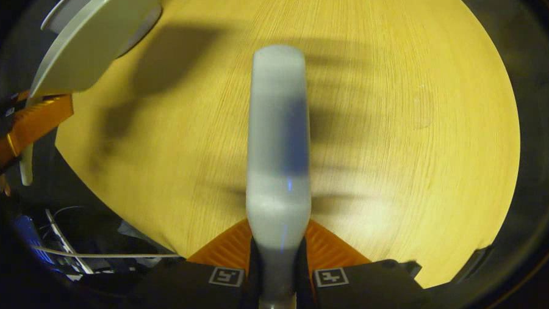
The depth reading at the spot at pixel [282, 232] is 103 mm.
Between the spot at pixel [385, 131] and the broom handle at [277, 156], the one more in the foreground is the broom handle at [277, 156].
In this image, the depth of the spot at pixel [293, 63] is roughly 111 mm.
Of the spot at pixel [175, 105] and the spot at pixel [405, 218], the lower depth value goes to the spot at pixel [405, 218].
